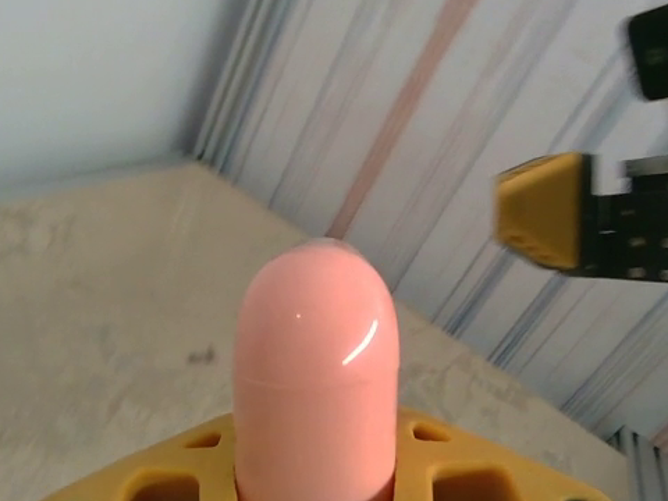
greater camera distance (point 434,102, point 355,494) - Point 434,102
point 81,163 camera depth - 74.9 centimeters
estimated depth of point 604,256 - 28.4 centimeters
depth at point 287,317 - 6.2 centimeters
